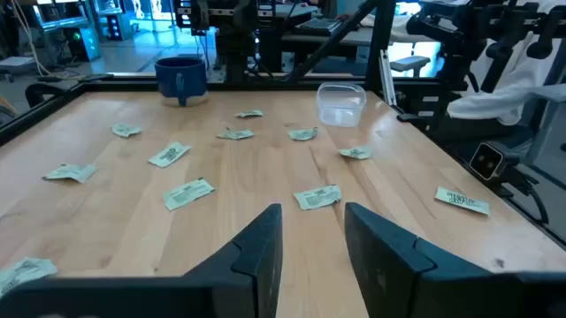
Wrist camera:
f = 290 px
Measured sideways from the fingers, the position of the sachet is 28 mm right.
Measured along the approach axis, the fingertips are short of the sachet by 230 mm.
